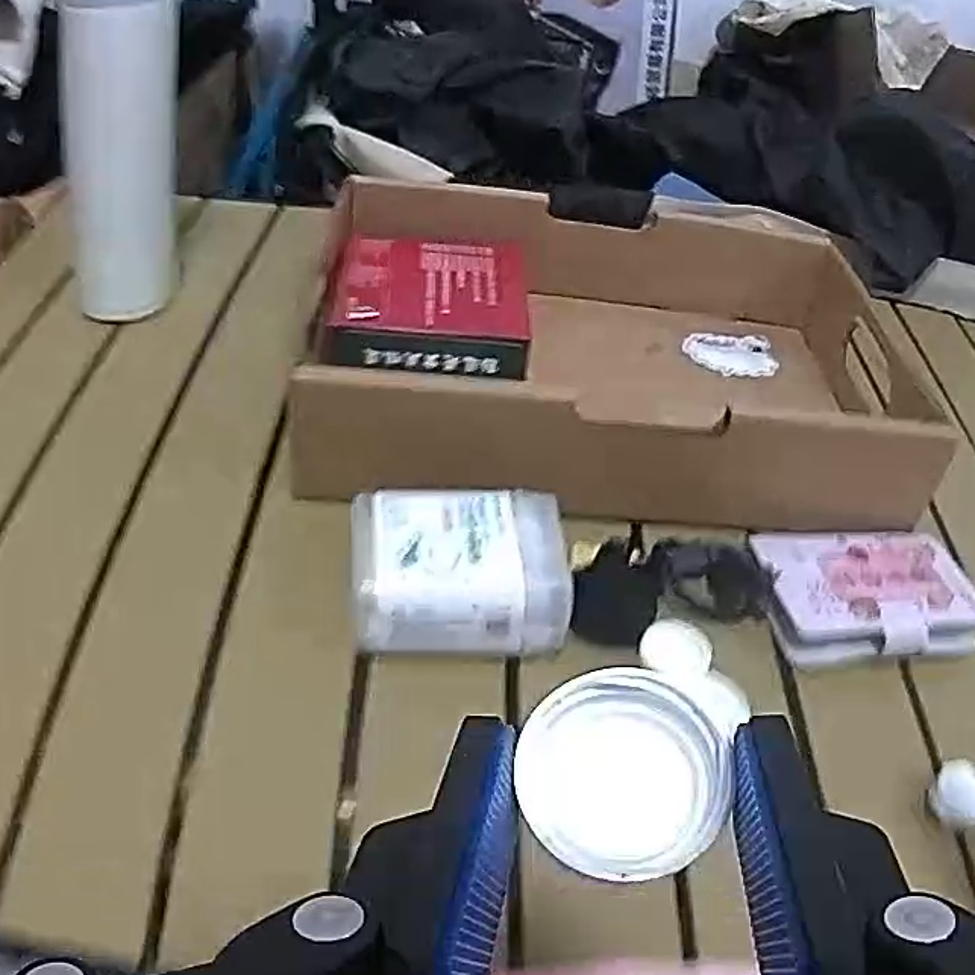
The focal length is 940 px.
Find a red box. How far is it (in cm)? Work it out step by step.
Location: (428, 296)
Edges: (326, 297), (530, 314)
Size in pixels = sqrt((530 - 326)^2 + (314 - 297)^2) = 205 px
Physical size ≈ 10.9 cm
Depth = focal length * physical size / size in pixels = 940 * 10.9 / 205 = 50.0 cm
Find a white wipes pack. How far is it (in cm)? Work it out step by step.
Location: (452, 569)
Edges: (352, 575), (570, 575)
Size in pixels = 570 - 352 = 218 px
Physical size ≈ 8.1 cm
Depth = focal length * physical size / size in pixels = 940 * 8.1 / 218 = 34.9 cm
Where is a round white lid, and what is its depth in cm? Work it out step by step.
Location: (622, 792)
Edges: (547, 853), (693, 706)
Size in pixels = sqrt((693 - 547)^2 + (853 - 706)^2) = 207 px
Physical size ≈ 2.7 cm
Depth = focal length * physical size / size in pixels = 940 * 2.7 / 207 = 12.3 cm
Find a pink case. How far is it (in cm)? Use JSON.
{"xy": [871, 593], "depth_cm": 40.7}
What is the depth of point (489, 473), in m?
0.40
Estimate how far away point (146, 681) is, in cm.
31.6
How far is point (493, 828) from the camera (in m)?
0.10
